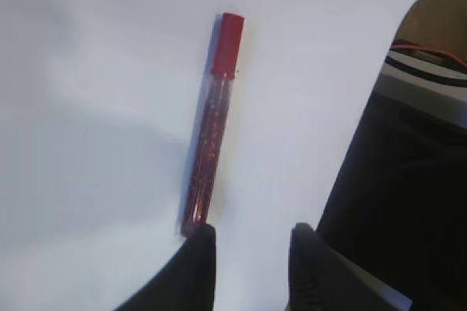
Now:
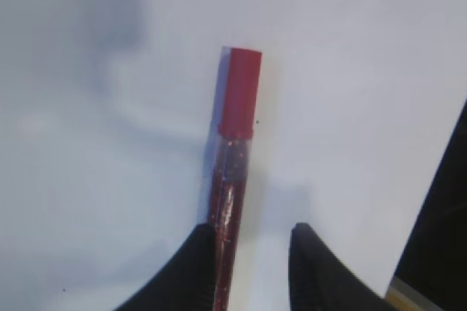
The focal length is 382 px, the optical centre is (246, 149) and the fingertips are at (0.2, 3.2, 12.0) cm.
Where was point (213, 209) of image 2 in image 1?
[203, 130]
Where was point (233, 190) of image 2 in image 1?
[218, 117]
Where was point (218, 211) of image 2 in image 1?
[207, 130]
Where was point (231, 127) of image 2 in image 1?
[220, 68]
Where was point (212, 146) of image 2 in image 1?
[204, 84]
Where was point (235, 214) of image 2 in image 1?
[218, 135]
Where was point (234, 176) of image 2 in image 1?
[220, 107]
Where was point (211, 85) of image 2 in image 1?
[206, 40]
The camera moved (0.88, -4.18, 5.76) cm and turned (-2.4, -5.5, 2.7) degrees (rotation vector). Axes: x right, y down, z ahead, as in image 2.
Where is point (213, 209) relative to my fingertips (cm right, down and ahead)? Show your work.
Match in image 1: (203, 130)
Lens distortion: small
Without the rotation = (203, 130) rotated by (2.4, 5.5, -2.7) degrees = (239, 115)
Disparity in y = 115 − 209 = -94 px
Pixels from centre = 115 − 149 = -34 px
Depth = (focal length × move down − pixels from centre × move ahead) ÷ disparity = (382 × (-4.18) − (-34) × 5.76) ÷ (-94) = (-1596.76 − (-195.84)) ÷ (-94) = -1400.92 ÷ (-94) = 14.9 cm
Right of the camera = (x − centre x) × depth ÷ focal length = (213 − 246) × 14.9 ÷ 382 = -1.3 cm
Down from the camera = (y − centre y) × depth ÷ focal length = (209 − 149) × 14.9 ÷ 382 = 2.3 cm
Offset = (right, down, depth) − fingertips = (-1.3, 2.3, 14.9) − (0.2, 3.2, 12.0) = (-1.5, -0.9, 2.9) cm
Between the fingers? no
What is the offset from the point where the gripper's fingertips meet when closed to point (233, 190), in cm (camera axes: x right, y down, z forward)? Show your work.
Match in image 1: (218, 117)
Lens distortion: small
Without the rotation = (218, 117) rotated by (2.4, 5.5, -2.7) degrees = (253, 101)
Disparity in y = 101 − 190 = -89 px
Pixels from centre = 101 − 149 = -48 px
Depth = (focal length × move down − pixels from centre × move ahead) ÷ disparity = (382 × (-4.18) − (-48) × 5.76) ÷ (-89) = (-1596.76 − (-276.48)) ÷ (-89) = -1320.28 ÷ (-89) = 14.8 cm
Right of the camera = (x − centre x) × depth ÷ focal length = (233 − 246) × 14.8 ÷ 382 = -0.5 cm
Down from the camera = (y − centre y) × depth ÷ focal length = (190 − 149) × 14.8 ÷ 382 = 1.6 cm
Offset = (right, down, depth) − fingertips = (-0.5, 1.6, 14.8) − (0.2, 3.2, 12.0) = (-0.7, -1.6, 2.8) cm
Between the fingers? no
